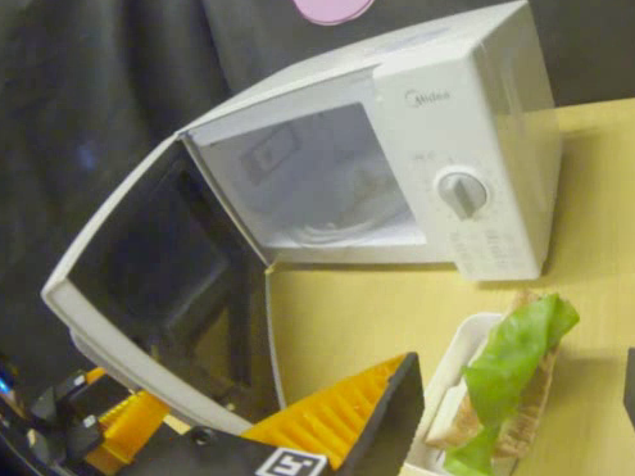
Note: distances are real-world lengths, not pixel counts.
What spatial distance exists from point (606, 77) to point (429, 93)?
1.629ft

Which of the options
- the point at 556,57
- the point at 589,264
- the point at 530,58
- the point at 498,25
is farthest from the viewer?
the point at 556,57

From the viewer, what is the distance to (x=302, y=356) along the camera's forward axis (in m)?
0.440

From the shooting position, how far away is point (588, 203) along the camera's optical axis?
0.386 meters

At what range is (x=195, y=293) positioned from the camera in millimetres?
500

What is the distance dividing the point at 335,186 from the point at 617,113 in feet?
1.556

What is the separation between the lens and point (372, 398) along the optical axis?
124 millimetres

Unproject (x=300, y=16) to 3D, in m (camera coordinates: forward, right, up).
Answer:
(0.812, -0.090, 0.533)

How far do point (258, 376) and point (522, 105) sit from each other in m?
0.418

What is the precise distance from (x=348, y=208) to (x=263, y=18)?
0.656 metres

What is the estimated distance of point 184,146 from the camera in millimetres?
513

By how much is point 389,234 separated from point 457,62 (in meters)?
0.254

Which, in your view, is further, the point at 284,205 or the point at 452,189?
the point at 284,205

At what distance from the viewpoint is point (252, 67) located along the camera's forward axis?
3.341 ft

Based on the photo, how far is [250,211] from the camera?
0.581 meters

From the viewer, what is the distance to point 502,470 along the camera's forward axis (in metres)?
0.226

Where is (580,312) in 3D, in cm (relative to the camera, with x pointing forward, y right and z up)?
(28.8, 21.0, -7.7)

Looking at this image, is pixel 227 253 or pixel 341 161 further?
pixel 341 161

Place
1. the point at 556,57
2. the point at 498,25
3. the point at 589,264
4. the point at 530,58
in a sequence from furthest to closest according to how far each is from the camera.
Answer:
the point at 556,57 → the point at 530,58 → the point at 589,264 → the point at 498,25

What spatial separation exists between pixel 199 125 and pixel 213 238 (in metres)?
0.155

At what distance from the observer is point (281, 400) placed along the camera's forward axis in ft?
1.330

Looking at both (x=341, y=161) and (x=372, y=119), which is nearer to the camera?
(x=372, y=119)

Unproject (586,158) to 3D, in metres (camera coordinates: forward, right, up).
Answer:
(0.451, 0.351, 0.120)
